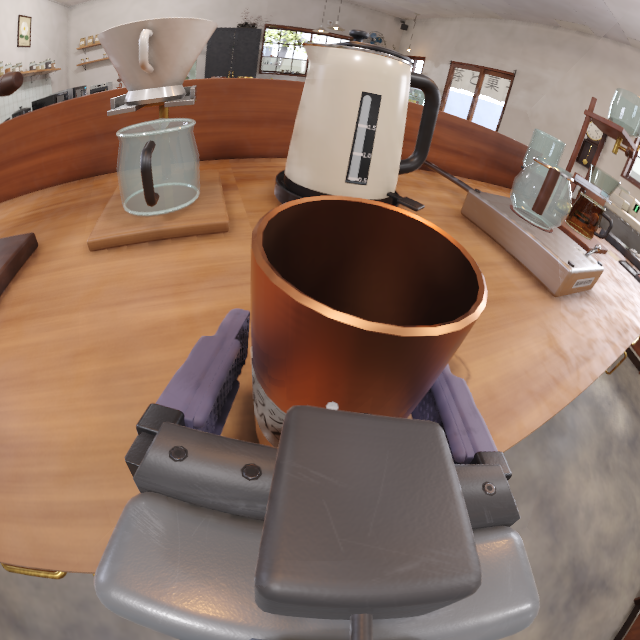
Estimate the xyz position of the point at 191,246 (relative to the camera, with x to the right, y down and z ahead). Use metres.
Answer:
(-0.129, -0.074, 0.284)

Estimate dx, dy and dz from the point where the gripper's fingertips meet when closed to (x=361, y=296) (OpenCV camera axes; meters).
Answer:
(0.013, -0.026, -0.011)

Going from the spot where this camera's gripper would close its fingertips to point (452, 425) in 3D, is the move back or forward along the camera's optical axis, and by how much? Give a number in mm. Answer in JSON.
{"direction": "back", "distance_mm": 58}

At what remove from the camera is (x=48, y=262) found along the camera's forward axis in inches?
9.37

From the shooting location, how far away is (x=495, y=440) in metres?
0.177

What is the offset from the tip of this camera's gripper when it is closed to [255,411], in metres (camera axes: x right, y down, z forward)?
(-0.037, 0.027, -0.022)

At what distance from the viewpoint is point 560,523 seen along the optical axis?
81.0cm

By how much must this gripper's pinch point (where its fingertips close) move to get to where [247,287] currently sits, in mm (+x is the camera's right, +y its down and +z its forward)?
(-68, -42, 94)

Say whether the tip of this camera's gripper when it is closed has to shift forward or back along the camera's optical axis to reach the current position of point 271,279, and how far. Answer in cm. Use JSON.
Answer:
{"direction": "back", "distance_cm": 8.7}

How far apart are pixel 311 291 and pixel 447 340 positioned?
3.25 inches

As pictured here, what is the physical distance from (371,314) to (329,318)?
0.089 metres

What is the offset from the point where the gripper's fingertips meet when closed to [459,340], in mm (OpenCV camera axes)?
(30, -9, -83)

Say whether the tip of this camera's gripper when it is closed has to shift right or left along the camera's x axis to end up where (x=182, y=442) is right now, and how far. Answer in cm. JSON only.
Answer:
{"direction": "left", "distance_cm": 4.0}

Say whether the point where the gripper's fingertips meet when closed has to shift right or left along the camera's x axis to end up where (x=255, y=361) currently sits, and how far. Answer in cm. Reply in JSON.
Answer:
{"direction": "left", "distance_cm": 2.9}

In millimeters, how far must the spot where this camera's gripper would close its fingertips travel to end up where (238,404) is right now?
68

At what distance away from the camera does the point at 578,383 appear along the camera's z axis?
0.741 ft

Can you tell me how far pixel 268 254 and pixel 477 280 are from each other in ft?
0.226

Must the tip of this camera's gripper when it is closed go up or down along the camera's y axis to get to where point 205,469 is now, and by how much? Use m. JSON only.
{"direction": "down", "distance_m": 0.019}

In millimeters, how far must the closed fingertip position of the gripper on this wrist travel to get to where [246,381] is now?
65

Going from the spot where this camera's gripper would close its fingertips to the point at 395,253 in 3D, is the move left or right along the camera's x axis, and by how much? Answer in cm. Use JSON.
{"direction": "right", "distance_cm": 2.5}
